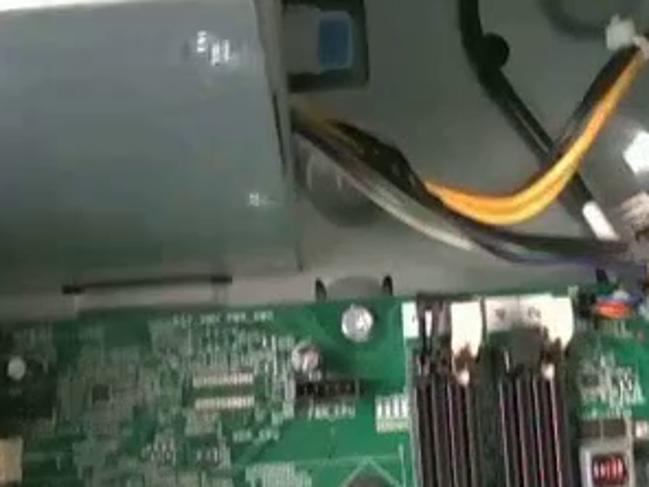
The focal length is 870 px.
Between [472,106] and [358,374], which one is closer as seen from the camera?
[358,374]

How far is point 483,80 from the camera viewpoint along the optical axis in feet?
0.776

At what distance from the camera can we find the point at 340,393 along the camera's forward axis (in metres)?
0.206

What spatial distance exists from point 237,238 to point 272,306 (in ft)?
0.135

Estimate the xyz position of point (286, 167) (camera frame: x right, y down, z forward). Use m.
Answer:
(-0.006, -0.012, 0.140)

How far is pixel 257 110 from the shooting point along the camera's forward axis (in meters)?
0.109

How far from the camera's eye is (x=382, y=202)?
0.693 feet

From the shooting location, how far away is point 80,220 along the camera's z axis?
15.7 centimetres

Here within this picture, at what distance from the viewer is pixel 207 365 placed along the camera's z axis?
213mm

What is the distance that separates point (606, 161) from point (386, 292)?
69 mm

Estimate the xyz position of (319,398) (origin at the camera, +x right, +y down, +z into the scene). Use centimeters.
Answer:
(-0.1, 3.7, 20.8)

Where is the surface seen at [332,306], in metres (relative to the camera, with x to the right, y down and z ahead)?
(0.002, 0.016, 0.216)

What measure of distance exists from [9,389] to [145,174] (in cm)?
10.3

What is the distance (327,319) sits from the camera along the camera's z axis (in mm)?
215

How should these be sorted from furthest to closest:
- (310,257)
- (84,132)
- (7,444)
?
1. (310,257)
2. (7,444)
3. (84,132)

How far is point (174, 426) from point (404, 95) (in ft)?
0.346

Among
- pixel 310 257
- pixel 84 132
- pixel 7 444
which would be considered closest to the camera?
pixel 84 132

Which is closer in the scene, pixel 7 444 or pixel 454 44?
pixel 7 444

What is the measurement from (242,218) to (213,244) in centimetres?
2.5

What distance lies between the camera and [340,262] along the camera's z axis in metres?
0.227

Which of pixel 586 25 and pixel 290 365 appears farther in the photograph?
pixel 586 25

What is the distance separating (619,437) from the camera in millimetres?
209

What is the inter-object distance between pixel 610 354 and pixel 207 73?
15.0 cm
